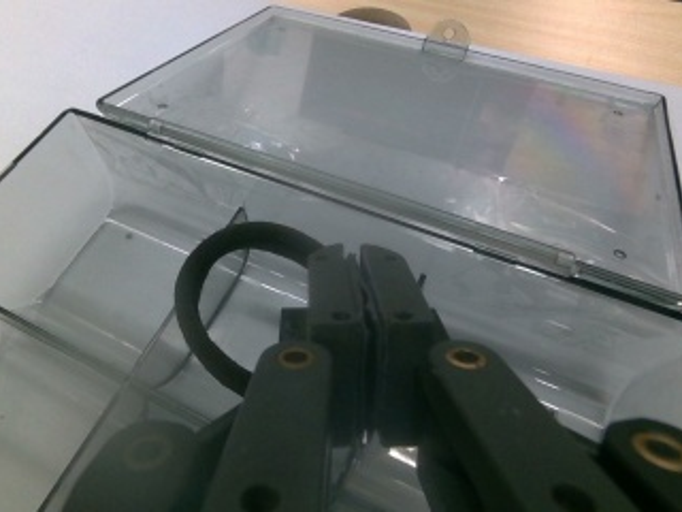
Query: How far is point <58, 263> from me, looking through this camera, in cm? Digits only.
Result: 15.6
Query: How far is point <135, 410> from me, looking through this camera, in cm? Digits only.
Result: 13.4
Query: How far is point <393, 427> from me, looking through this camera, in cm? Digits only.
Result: 8.0
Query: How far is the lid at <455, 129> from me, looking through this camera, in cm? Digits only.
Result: 19.2
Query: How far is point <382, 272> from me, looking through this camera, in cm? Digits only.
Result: 9.2
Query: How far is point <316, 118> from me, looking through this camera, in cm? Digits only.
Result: 19.5
